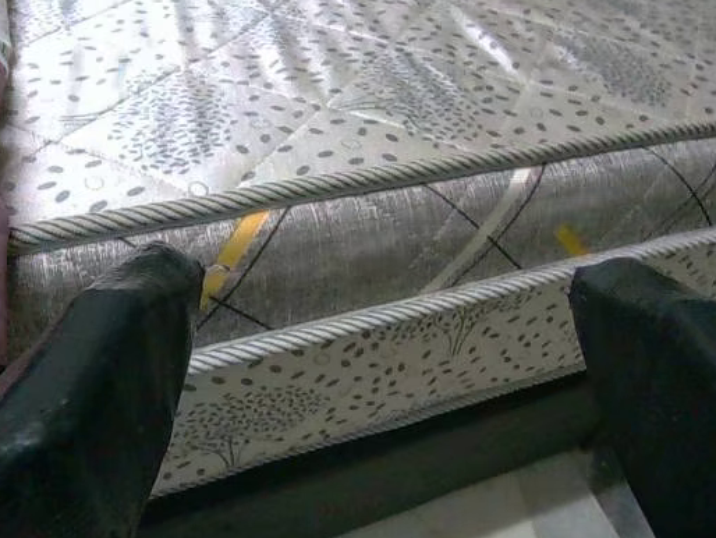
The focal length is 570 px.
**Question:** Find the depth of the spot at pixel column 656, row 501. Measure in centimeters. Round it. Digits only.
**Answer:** 8

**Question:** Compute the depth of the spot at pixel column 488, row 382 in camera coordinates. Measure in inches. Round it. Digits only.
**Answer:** 16

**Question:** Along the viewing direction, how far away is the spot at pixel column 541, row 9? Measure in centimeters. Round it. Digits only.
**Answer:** 46

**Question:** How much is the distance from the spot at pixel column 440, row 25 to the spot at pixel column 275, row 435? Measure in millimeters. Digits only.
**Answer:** 316

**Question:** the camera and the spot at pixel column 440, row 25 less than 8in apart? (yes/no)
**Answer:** no

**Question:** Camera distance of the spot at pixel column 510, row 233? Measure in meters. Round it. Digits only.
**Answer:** 0.31

